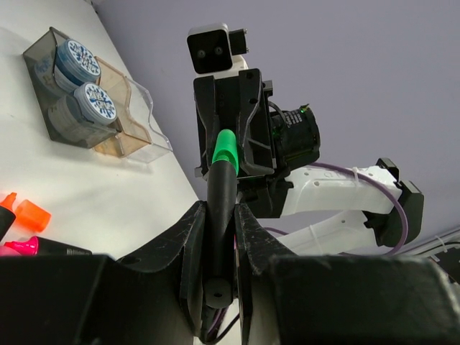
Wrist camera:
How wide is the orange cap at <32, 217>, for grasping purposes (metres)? Approximately 0.024 m
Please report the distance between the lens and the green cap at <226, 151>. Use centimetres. Approximately 17.3 cm
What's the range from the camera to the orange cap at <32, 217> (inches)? Approximately 11.6 in
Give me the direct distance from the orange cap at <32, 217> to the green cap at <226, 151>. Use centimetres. Approximately 24.9 cm
